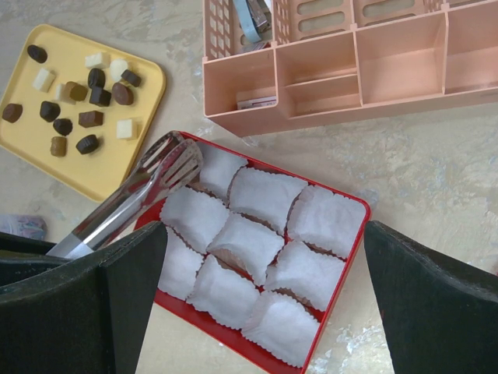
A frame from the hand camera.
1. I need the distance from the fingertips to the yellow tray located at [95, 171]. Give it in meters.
Approx. 0.449 meters.
